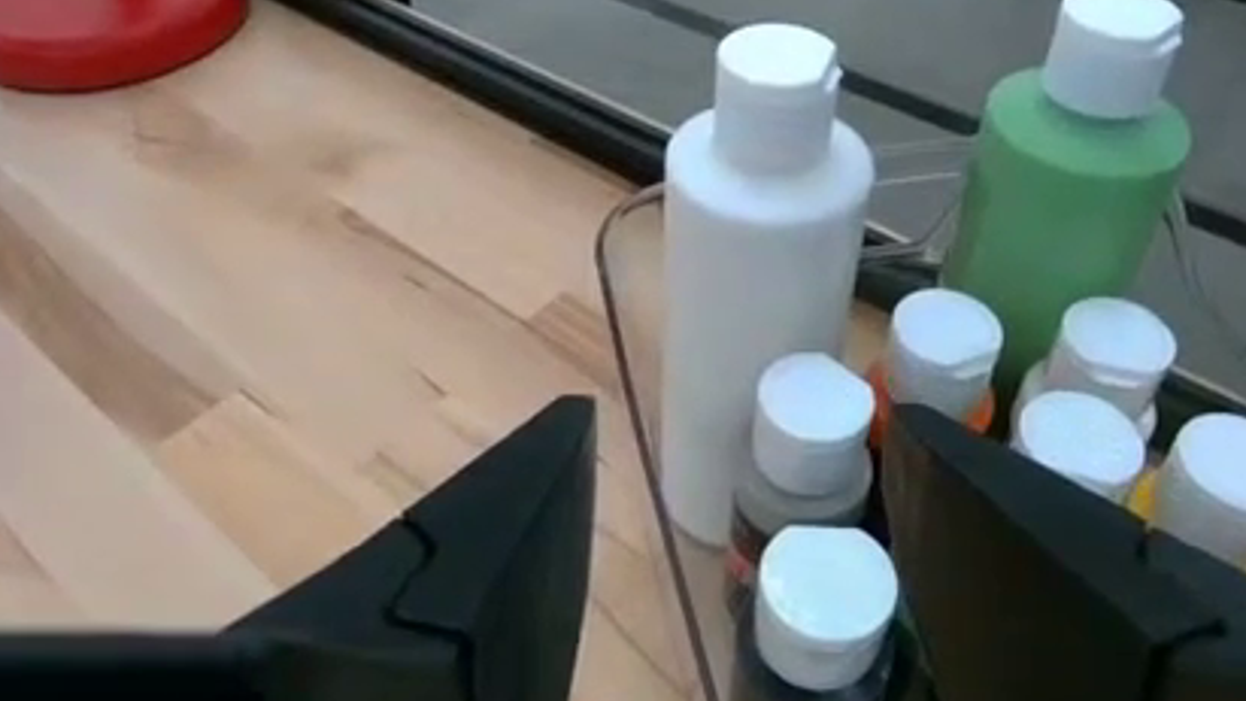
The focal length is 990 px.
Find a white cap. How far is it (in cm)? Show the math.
Position in the image: (1120, 25)
Endpoints: (1052, 35), (1169, 68)
Apparent span = sqrt((1169 - 1052)^2 + (68 - 35)^2) = 122 px
True span: about 2.7 cm
Distance = focal length * true span / apparent span = 990 * 2.7 / 122 = 21.9 cm
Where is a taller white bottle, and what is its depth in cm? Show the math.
Position in the image: (768, 165)
Endpoints: (668, 283), (850, 287)
Apparent span = sqrt((850 - 668)^2 + (287 - 283)^2) = 182 px
True span: about 4.4 cm
Distance = focal length * true span / apparent span = 990 * 4.4 / 182 = 23.9 cm
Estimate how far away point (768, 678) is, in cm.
20.2
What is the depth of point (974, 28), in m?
2.306
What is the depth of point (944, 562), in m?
0.089
